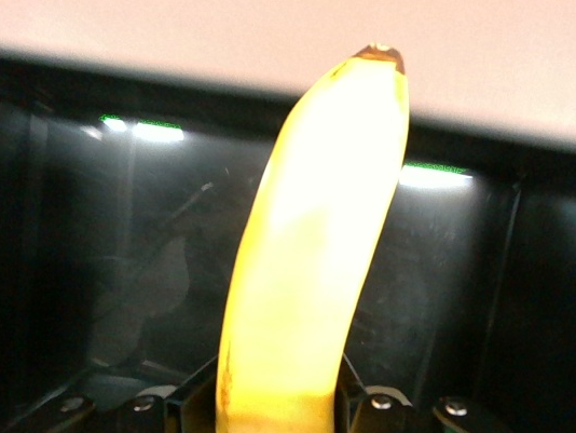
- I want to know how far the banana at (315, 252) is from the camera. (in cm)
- 10.4 cm
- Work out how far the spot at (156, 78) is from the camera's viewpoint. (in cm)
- 17.6 cm
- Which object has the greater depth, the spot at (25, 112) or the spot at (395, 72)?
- the spot at (25, 112)
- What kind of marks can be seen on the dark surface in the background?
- It has bright, glare-like light reflections along with some faint streaks and smudges.
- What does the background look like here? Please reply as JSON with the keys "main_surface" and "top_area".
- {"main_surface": "dark, shiny and reflective", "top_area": "plain pale pinkish"}
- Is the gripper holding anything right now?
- Yes, it appears to be holding a banana upright between its jaws.
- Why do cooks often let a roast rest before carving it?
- Resting helps the meat hold on to its juices, so less runs out when it is sliced.
